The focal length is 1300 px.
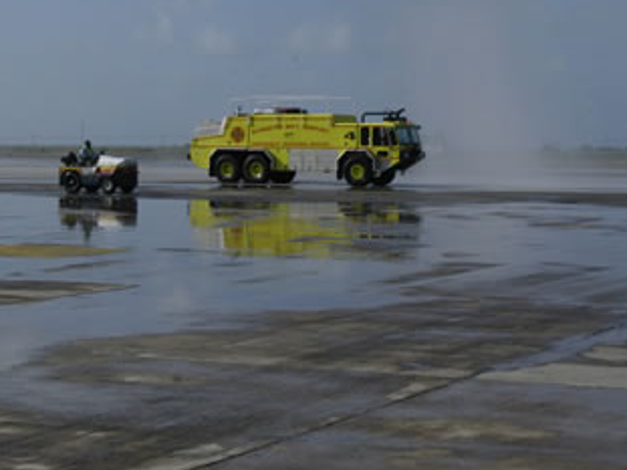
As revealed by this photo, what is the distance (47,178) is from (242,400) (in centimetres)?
4824

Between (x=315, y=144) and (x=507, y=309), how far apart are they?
112ft

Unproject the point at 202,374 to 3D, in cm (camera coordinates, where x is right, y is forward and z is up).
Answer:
(-88, 1044, -111)

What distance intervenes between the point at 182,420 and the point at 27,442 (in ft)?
3.61

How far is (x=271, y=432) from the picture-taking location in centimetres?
833

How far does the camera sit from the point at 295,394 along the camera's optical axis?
31.6 feet

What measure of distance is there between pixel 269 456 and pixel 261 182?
41.3 m

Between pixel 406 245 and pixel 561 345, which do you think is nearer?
pixel 561 345

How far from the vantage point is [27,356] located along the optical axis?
11351mm

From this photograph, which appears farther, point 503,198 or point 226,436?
point 503,198

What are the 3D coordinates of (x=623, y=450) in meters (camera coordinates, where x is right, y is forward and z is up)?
(1.86, 7.78, -1.29)

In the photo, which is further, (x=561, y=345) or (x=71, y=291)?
(x=71, y=291)

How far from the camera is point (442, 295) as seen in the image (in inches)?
616

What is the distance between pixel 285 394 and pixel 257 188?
36559 mm

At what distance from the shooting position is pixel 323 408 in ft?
29.9

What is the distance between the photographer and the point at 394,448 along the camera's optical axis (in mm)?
7885

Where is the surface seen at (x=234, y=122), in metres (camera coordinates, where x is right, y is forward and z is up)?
(-3.02, 49.80, 4.34)

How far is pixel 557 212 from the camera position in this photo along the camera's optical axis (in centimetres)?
3195

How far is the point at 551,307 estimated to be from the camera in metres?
14.5

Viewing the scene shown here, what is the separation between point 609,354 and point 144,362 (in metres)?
4.05

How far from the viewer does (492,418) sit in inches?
343

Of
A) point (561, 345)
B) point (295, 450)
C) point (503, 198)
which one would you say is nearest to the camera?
point (295, 450)

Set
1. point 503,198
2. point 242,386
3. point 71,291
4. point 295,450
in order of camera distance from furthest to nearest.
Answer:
point 503,198 > point 71,291 > point 242,386 > point 295,450
